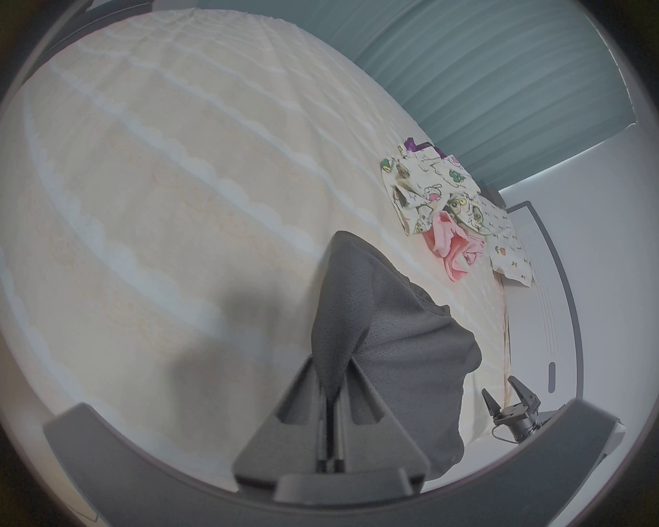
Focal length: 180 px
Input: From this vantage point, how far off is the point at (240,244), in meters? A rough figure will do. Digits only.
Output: 0.11
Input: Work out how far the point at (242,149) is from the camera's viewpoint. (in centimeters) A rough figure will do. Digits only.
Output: 12
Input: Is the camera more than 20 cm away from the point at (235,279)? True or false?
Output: False.
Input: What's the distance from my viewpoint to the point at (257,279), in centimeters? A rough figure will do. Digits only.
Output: 11
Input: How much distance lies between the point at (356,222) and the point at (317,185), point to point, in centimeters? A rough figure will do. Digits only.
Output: 5
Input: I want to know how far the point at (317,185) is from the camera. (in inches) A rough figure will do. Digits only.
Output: 6
